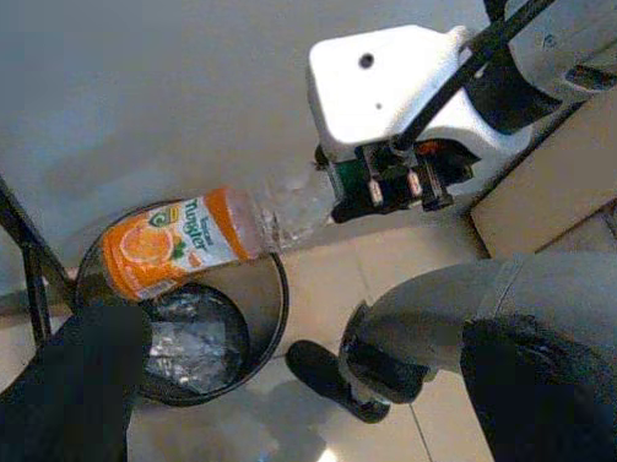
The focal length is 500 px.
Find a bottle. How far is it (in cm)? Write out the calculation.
Pixel: (160, 246)
Endpoints: (205, 197), (229, 262)
Apparent size = √((229 − 205)² + (262 − 197)²) = 69 px
True size ≈ 4.9 cm
Depth = focal length × true size ÷ apparent size = 500 × 4.9 ÷ 69 = 35.5 cm
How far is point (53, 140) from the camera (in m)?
0.488
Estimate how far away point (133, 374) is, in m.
0.093
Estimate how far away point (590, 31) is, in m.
0.168
